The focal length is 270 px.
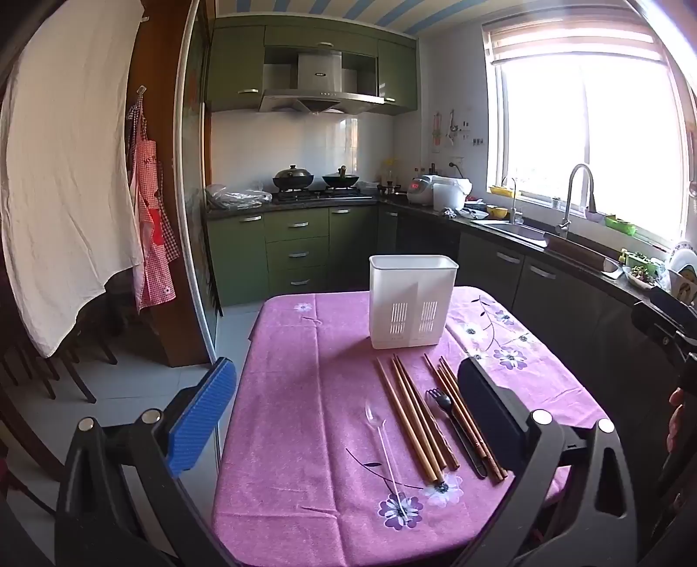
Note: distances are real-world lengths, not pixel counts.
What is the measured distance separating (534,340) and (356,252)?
5.605 ft

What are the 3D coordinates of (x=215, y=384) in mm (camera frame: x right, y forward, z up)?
(-50, 90, -38)

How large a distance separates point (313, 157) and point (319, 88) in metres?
0.65

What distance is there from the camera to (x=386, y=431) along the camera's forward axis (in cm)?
31.2

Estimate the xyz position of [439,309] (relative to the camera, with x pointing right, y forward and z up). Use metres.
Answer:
(0.162, 0.444, -0.041)

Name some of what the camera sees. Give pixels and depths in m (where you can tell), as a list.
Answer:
- clear plastic spoon [385, 444]
- white plastic caddy [411, 301]: 0.432 m
- bench [304, 514]: 0.202 m
- black plastic fork [452, 422]: 0.314 m
- wooden chopsticks [413, 415]: 0.330 m

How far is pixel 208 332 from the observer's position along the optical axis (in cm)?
132.1

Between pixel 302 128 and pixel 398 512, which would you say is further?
pixel 302 128

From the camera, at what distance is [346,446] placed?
0.955 ft

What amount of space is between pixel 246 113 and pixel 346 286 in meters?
1.73

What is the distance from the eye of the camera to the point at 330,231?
195.6 cm

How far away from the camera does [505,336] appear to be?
0.49m

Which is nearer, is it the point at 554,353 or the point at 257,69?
the point at 554,353

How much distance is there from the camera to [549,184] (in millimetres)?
1236

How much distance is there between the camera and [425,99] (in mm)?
1866

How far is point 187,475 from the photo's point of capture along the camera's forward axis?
2.406 ft

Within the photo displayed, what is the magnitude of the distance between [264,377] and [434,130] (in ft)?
7.55

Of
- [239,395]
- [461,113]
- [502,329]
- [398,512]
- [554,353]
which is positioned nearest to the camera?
[398,512]
